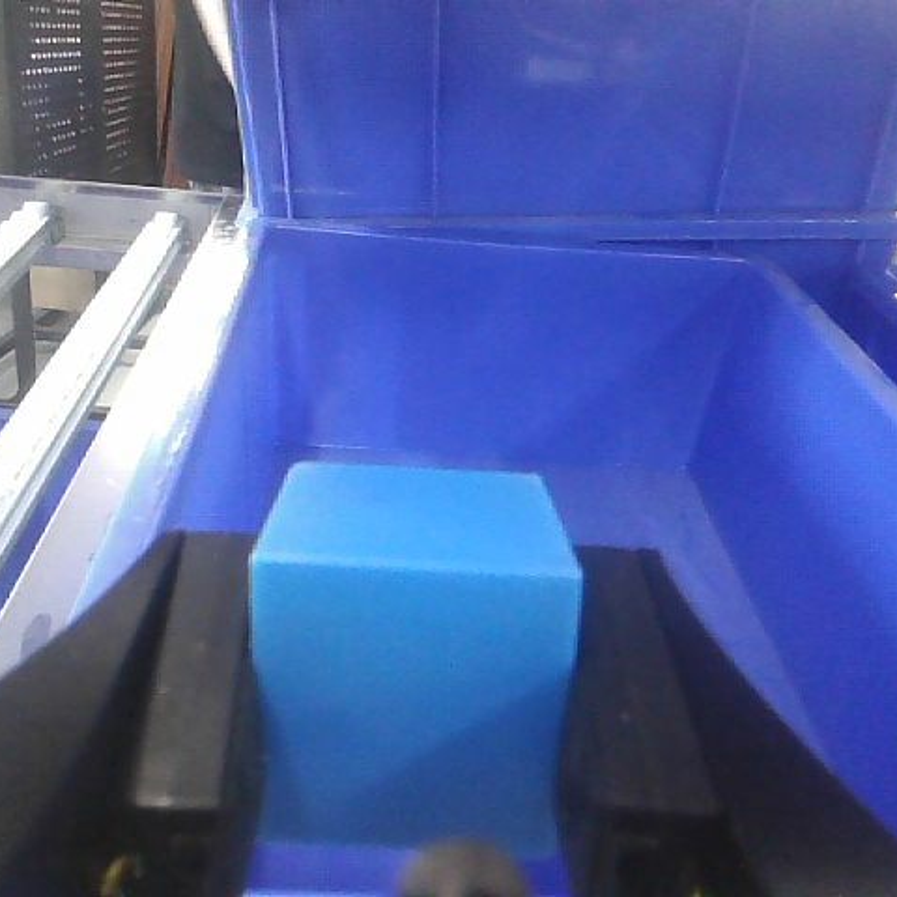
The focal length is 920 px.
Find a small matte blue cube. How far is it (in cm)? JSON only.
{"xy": [415, 593], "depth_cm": 9.4}
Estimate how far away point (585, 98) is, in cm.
60.2
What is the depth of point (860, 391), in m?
0.475
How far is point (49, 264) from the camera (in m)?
1.114
